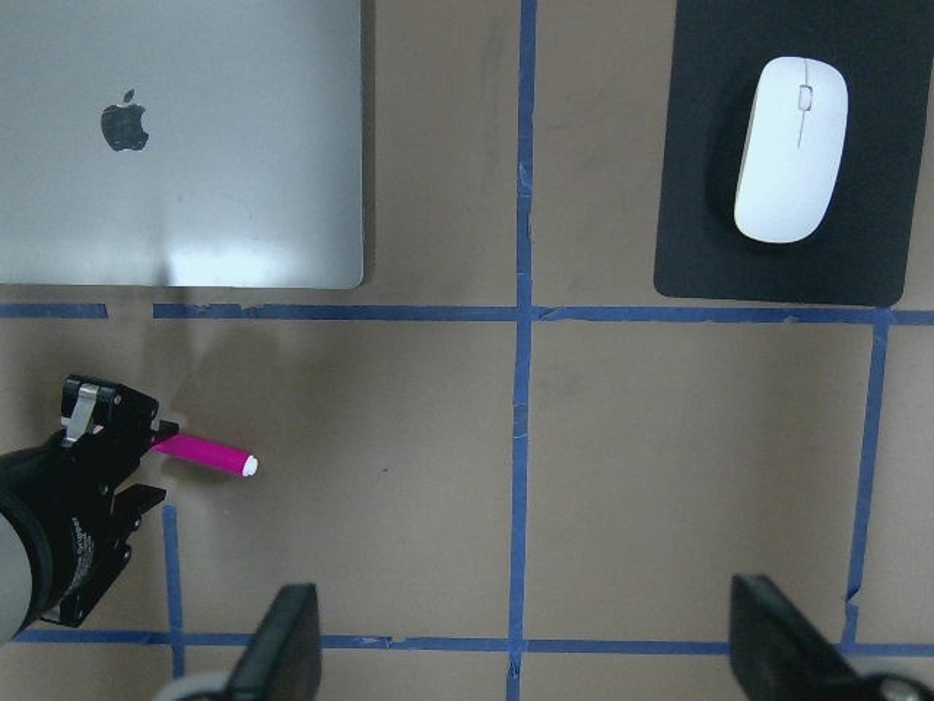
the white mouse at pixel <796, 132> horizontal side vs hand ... Right.
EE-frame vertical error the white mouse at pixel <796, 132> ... 161 millimetres up.
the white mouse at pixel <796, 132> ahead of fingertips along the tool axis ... 268 millimetres.
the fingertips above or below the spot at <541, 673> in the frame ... Above.
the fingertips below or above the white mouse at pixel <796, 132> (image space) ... Below.
